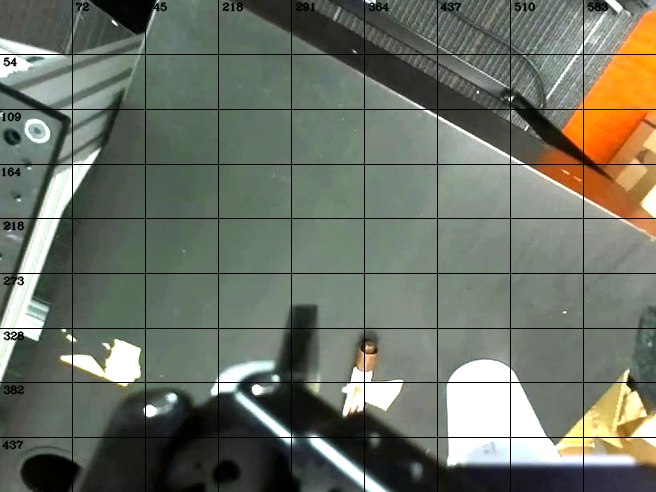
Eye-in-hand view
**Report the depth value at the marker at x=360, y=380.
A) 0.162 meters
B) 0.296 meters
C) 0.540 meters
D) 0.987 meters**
C

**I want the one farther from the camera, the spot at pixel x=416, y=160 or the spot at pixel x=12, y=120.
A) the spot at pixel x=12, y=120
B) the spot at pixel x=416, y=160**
B

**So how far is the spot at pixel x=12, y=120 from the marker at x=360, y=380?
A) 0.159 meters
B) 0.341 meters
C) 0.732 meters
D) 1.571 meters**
B

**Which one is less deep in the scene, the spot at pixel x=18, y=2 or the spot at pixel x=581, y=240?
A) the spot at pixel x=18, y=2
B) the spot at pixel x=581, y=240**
B

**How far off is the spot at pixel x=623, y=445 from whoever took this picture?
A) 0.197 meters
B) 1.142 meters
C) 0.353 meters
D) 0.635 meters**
B

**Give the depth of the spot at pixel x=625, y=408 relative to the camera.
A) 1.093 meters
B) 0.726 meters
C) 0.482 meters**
A

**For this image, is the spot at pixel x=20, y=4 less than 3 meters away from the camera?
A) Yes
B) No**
A

